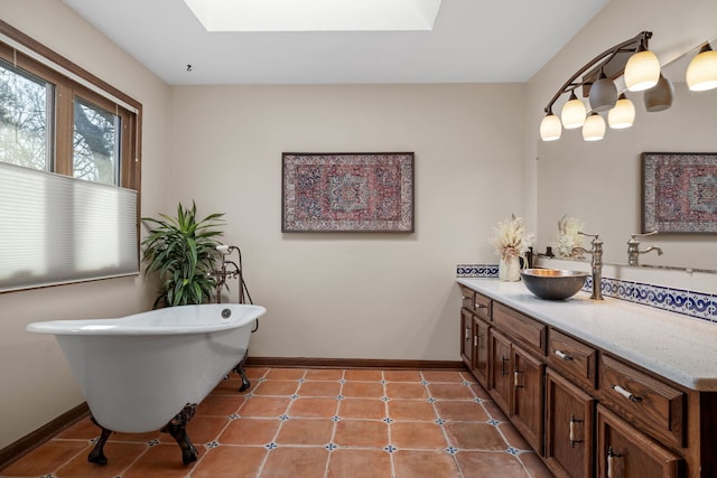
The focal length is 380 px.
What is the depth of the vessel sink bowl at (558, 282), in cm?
206.4
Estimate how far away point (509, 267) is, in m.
3.05
